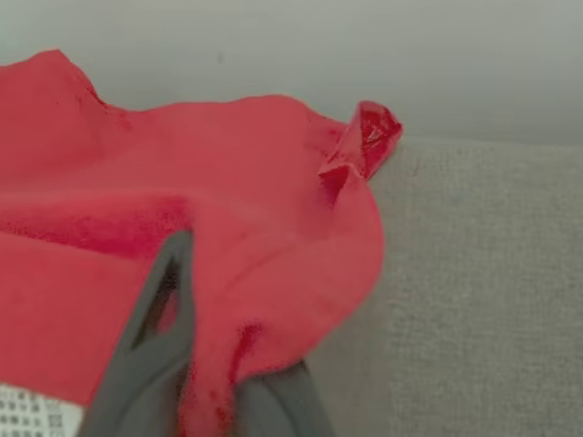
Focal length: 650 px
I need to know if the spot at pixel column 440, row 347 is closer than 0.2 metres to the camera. no
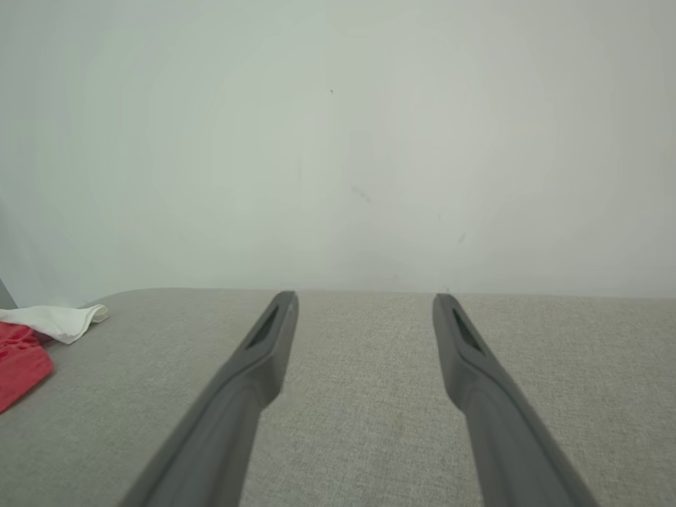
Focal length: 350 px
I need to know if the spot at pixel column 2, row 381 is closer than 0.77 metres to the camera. yes
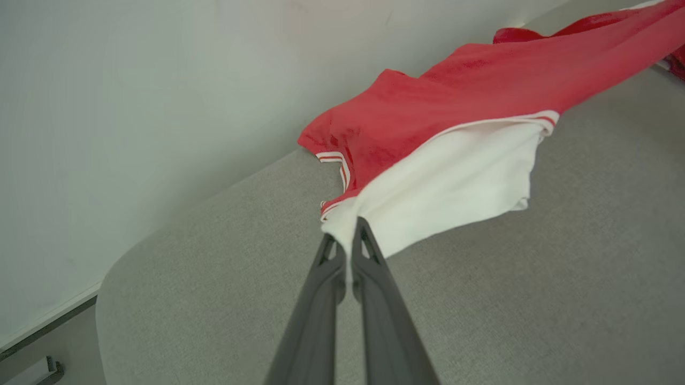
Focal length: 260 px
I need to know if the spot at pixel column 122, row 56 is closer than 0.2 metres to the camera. no
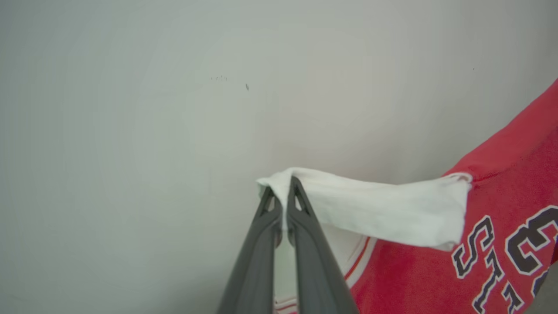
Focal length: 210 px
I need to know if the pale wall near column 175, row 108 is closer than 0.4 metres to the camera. yes
